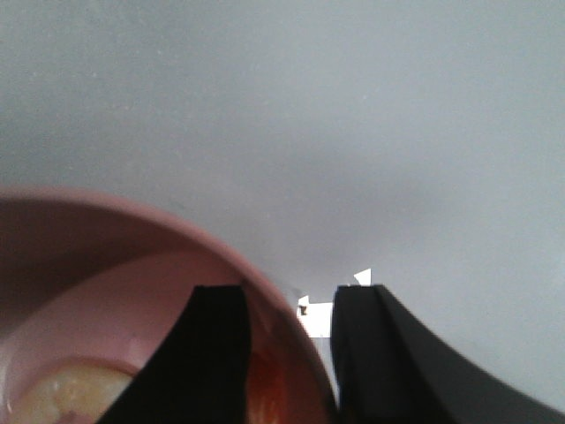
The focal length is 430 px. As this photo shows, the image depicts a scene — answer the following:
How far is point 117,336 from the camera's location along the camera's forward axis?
0.501 feet

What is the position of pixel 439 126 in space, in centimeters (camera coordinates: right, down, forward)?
(5.5, -2.6, 15.0)

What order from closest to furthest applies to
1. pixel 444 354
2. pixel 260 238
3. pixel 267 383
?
pixel 444 354 < pixel 267 383 < pixel 260 238

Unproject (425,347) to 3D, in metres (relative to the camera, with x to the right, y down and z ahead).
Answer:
(0.027, 0.027, 0.081)

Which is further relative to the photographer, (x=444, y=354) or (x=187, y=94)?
(x=187, y=94)

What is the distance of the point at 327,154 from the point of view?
0.487 ft

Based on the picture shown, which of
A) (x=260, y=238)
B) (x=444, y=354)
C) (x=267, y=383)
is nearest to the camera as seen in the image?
(x=444, y=354)

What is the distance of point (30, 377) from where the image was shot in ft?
0.496

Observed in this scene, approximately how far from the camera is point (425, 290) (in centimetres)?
15.9

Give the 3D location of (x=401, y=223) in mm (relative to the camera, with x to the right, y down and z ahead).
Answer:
(43, 8, 154)

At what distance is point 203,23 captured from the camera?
0.458 ft

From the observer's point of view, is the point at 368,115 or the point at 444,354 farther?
the point at 368,115

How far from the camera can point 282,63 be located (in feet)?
0.470

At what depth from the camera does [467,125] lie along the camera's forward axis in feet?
0.496

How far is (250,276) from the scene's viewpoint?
0.152 m

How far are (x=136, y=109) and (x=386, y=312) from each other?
0.099 meters

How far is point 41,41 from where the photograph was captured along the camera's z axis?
13.7cm

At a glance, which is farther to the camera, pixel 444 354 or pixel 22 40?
pixel 22 40

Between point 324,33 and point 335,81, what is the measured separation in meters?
0.016

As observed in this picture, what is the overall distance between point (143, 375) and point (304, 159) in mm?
90

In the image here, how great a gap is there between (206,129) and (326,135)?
4.0 centimetres

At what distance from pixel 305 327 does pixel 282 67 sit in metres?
0.090
